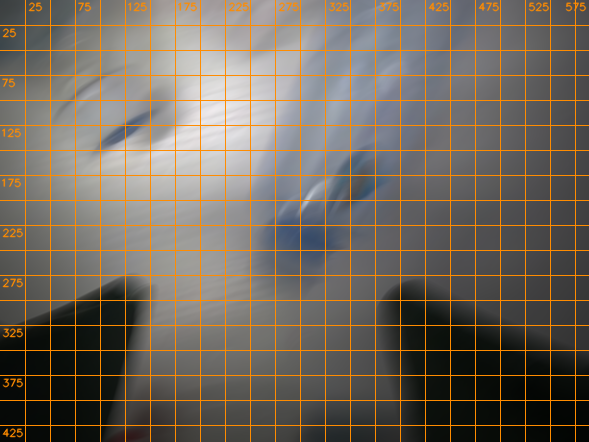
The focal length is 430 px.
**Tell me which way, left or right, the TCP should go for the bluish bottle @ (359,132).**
right

